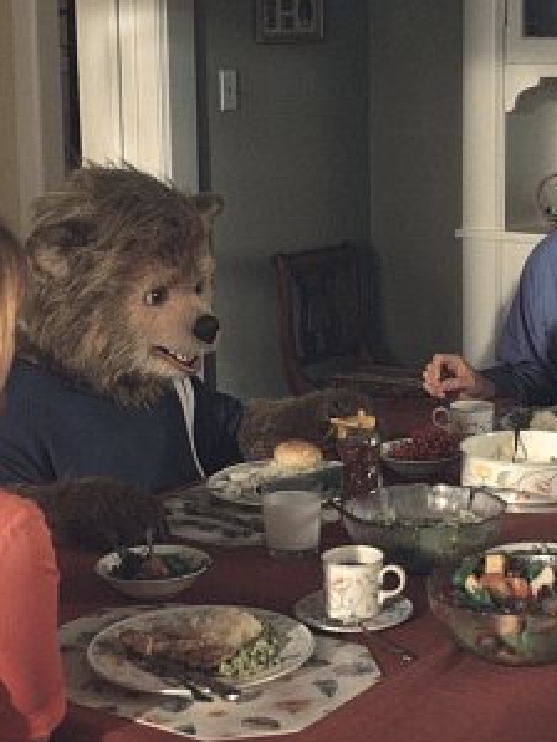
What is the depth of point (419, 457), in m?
2.348
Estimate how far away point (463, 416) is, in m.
2.518
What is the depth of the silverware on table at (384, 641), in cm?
165.5
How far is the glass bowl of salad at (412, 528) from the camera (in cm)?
193.0
